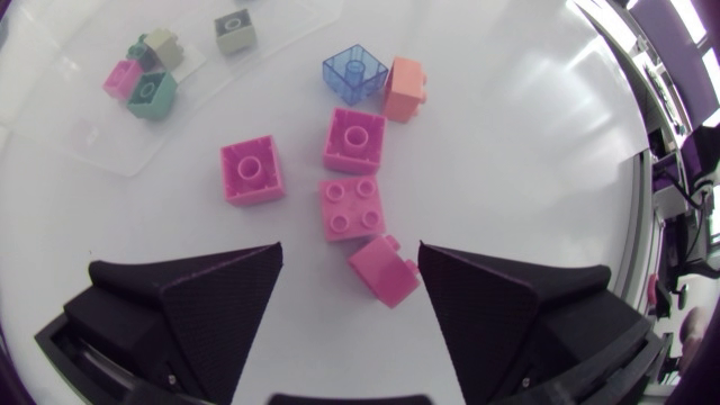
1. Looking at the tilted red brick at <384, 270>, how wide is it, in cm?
2.1 cm
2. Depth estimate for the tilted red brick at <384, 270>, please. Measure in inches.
4.4 in
